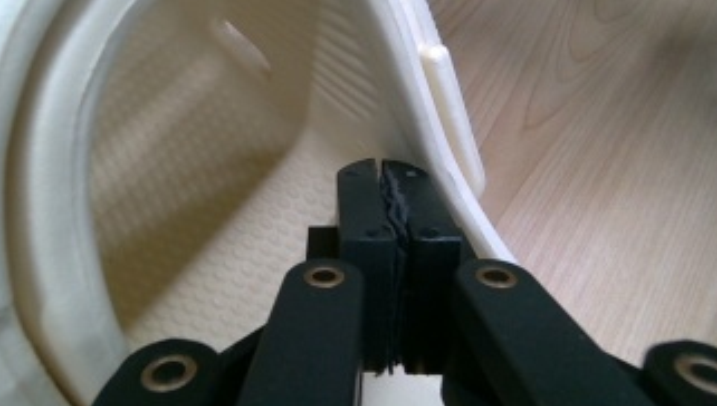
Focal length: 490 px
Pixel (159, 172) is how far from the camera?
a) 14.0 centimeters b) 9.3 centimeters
a) 14.0 centimeters
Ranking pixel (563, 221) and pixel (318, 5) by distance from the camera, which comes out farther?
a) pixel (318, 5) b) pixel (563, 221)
b) pixel (563, 221)
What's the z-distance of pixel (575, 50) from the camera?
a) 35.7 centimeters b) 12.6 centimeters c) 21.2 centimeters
c) 21.2 centimeters
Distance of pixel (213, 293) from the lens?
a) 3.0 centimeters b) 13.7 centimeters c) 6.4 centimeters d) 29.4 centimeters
b) 13.7 centimeters
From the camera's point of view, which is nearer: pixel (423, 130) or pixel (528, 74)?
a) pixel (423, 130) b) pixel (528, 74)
a) pixel (423, 130)
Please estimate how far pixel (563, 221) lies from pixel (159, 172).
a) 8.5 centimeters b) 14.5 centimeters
b) 14.5 centimeters
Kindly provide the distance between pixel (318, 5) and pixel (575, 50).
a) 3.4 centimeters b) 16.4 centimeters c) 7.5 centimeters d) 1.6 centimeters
b) 16.4 centimeters
